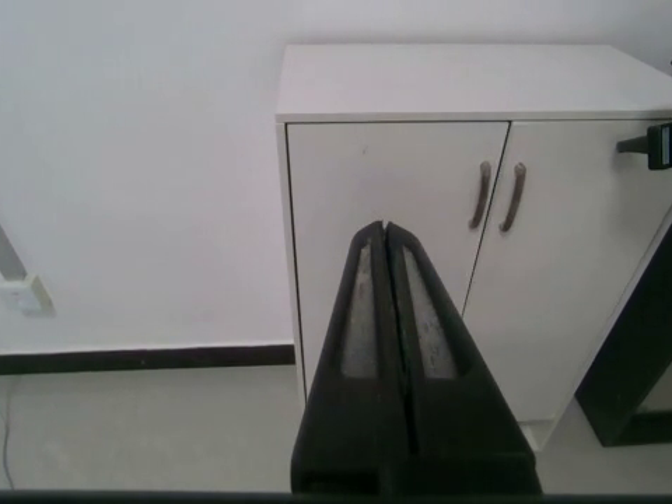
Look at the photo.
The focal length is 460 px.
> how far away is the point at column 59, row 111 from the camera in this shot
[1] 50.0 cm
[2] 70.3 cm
2
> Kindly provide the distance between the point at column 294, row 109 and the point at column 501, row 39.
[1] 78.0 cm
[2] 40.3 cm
2
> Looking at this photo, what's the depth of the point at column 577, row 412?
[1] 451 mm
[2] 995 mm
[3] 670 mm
2
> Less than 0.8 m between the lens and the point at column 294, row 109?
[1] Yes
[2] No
1
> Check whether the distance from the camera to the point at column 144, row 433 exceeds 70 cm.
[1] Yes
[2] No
1
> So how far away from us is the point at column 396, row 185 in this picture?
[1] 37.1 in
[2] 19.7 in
2
